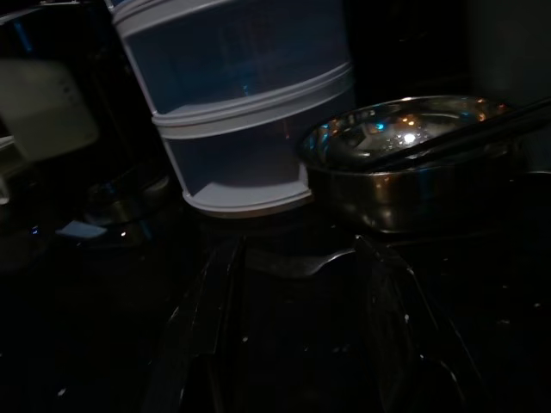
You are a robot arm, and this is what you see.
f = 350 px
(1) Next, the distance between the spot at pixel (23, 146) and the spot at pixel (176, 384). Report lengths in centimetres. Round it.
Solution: 52 centimetres
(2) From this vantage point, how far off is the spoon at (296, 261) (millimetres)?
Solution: 275 millimetres
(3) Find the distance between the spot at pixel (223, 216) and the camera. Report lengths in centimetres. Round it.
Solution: 38 centimetres
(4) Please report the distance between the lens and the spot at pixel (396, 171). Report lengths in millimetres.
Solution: 228 millimetres
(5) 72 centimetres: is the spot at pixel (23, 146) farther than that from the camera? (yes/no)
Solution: no
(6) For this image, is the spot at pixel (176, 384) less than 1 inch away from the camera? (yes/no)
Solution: no
